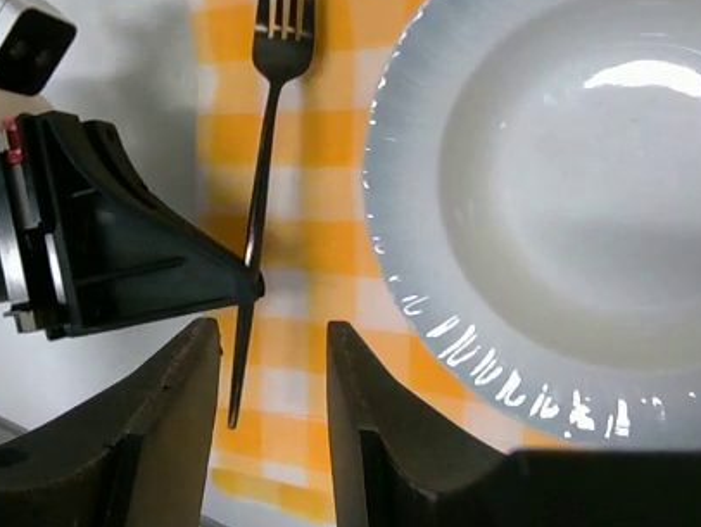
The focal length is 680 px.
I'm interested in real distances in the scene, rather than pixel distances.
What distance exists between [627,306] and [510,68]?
0.10 m

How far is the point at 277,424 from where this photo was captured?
1.129 ft

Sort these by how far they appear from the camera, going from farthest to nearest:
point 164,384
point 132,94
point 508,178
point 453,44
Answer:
point 132,94
point 508,178
point 453,44
point 164,384

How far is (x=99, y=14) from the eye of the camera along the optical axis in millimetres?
375

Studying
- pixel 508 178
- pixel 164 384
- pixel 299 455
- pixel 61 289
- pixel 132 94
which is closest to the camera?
pixel 164 384

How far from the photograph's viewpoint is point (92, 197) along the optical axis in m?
0.29

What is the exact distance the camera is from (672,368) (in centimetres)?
23.9

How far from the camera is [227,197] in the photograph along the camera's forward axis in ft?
1.10

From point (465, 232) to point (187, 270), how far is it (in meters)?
0.12

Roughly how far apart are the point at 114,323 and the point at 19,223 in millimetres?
60

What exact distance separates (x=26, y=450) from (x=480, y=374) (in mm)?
206

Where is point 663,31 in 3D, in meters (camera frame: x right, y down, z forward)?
(0.102, -0.075, 0.226)

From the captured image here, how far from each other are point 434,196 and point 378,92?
45mm

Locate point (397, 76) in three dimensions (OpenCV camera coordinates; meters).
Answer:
(0.017, -0.069, 0.253)

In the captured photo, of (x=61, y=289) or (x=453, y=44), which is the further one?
(x=61, y=289)

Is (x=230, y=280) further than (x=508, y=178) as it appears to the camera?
Yes

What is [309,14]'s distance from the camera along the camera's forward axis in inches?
11.41

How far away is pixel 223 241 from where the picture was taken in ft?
1.11

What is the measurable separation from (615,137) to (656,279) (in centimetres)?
5.2

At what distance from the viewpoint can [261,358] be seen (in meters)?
0.34

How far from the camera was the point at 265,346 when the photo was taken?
0.34m

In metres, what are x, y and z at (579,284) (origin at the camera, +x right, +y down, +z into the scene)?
(0.085, 0.008, 0.259)

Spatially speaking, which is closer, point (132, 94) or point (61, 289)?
point (61, 289)
